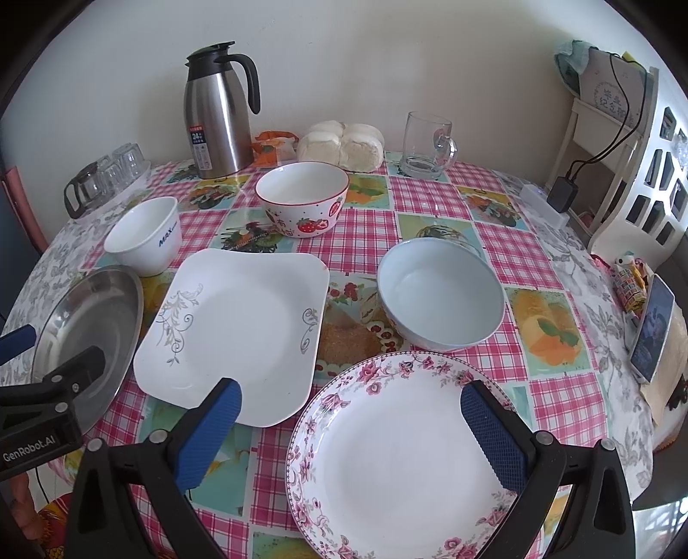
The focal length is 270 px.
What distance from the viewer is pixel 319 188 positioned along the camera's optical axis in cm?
33.5

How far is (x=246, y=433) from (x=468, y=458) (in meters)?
0.177

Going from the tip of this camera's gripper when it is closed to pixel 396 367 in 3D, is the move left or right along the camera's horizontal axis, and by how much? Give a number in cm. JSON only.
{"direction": "right", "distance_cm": 3.6}

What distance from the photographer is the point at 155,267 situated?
0.870 ft

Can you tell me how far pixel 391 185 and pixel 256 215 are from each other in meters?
0.220

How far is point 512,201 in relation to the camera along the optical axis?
418mm

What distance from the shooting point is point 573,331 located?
9.62 inches

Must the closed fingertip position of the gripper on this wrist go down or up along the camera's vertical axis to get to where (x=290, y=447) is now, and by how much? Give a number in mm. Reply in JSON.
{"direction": "down", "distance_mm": 57}

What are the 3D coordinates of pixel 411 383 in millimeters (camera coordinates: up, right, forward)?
(-65, 50, 203)

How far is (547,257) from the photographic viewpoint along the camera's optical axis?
0.325m

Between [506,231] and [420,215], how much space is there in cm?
14.5

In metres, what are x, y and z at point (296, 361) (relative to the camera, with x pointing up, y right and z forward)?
(-0.046, -0.041, 0.202)

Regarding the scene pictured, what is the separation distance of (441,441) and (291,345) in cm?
14.7

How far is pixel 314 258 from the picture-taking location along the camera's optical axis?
253 millimetres

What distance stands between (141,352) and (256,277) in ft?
0.460

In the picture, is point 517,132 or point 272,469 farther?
point 517,132

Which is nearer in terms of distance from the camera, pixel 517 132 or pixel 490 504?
pixel 490 504

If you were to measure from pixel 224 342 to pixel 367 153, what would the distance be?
36.6cm

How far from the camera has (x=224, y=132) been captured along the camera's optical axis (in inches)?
14.50

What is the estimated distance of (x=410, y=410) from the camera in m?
0.193

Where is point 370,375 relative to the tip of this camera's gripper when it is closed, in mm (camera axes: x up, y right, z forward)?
(-18, 15, 66)

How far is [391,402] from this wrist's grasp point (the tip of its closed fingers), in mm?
85

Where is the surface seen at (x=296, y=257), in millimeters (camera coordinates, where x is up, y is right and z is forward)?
(46, -52, 256)

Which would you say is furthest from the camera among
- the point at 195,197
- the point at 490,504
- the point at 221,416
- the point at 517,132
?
the point at 517,132

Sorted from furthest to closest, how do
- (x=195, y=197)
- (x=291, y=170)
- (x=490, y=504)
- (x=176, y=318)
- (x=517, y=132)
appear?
1. (x=517, y=132)
2. (x=195, y=197)
3. (x=291, y=170)
4. (x=176, y=318)
5. (x=490, y=504)

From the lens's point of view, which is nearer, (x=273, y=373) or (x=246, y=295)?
(x=273, y=373)

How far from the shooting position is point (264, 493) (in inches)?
5.96
